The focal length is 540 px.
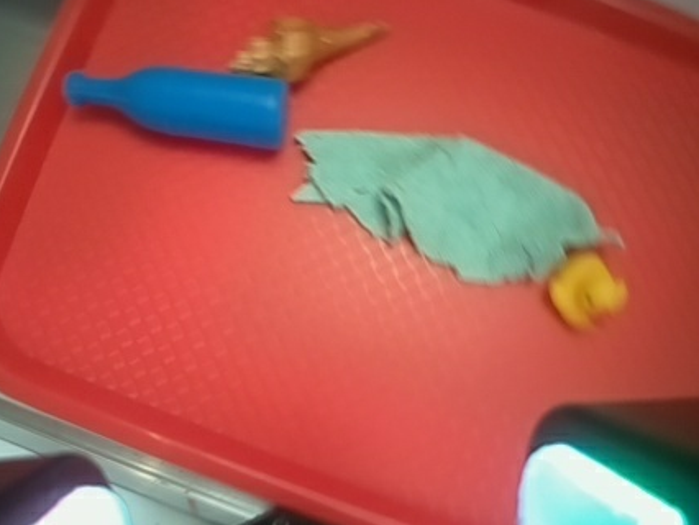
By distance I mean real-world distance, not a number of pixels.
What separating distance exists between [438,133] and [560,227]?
0.08 m

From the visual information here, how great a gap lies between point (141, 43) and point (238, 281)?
0.14 metres

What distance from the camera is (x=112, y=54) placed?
0.29 metres

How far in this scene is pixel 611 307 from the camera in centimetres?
25.9

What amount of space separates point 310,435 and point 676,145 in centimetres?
24.2

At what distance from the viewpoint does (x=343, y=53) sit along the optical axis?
0.942ft

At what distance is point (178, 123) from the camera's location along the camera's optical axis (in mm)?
258

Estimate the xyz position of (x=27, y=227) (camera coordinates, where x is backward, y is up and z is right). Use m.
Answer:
(-0.268, 0.019, -0.164)

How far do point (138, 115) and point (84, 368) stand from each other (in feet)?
0.41

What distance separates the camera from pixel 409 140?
27.4cm

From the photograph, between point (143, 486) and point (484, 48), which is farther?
point (484, 48)

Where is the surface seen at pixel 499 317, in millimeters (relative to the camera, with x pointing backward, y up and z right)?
(-266, -27, 74)

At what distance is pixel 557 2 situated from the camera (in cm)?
29.2

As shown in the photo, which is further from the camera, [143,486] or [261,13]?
[261,13]

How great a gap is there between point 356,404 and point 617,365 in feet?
0.43

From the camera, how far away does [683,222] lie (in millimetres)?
278

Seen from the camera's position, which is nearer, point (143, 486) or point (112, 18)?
point (143, 486)

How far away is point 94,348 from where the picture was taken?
258 mm

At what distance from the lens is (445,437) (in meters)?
0.26

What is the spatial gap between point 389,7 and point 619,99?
131 millimetres

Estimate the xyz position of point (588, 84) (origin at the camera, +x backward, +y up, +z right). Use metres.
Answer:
(-0.289, 0.094, 0.126)
